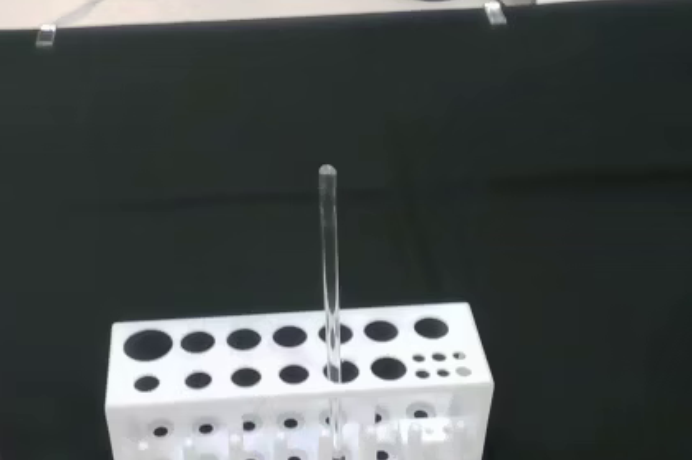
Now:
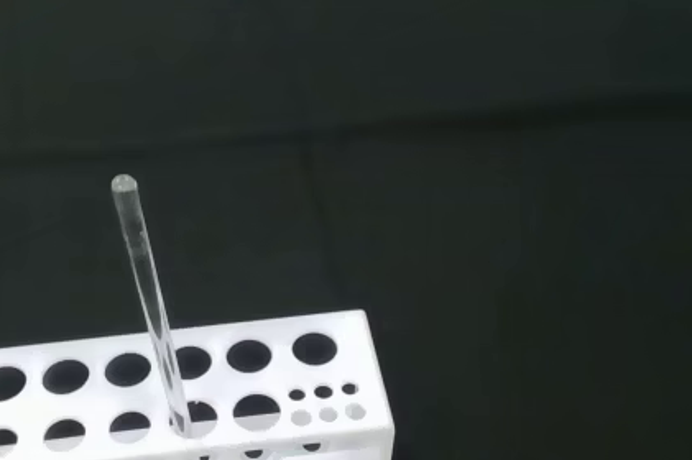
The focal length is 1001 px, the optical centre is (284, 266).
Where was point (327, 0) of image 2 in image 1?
[426, 87]
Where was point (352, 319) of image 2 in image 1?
[459, 308]
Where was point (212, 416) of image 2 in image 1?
[355, 370]
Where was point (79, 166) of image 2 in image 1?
[228, 207]
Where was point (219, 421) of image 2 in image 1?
[360, 373]
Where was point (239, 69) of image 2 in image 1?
[354, 138]
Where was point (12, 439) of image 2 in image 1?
[207, 379]
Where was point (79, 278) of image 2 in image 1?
[232, 289]
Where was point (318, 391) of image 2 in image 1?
[434, 357]
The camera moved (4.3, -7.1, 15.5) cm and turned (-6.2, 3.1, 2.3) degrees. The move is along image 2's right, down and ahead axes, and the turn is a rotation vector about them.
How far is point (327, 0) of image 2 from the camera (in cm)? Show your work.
Match in image 1: (426, 87)
Lens distortion: small
Corrected for the turn = (426, 87) rotated by (6.2, -3.1, -2.3) degrees = (364, -31)
Shift in x = 364 - 327 = 37 px
Pixels from centre = 364 - 284 = 80 px
Depth = (focal length × move right - pixels from centre × move ahead) / shift = (1001 × 4.3 - 80 × 15.5) / 37 = (4304.3 - 1240) / 37 = 3064.3 / 37 = 82.8 cm
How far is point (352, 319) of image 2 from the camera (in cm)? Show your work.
Match in image 1: (459, 308)
Lens distortion: small
Corrected for the turn = (459, 308) rotated by (6.2, -3.1, -2.3) degrees = (403, 194)
Shift in y = 194 - 319 = -125 px
Pixels from centre = 194 - 266 = -72 px
Depth = (focal length × move down - pixels from centre × move ahead) / shift = (1001 × (-7.1) - (-72) × 15.5) / (-125) = (-7107.1 - (-1116)) / (-125) = -5991.1 / (-125) = 47.9 cm
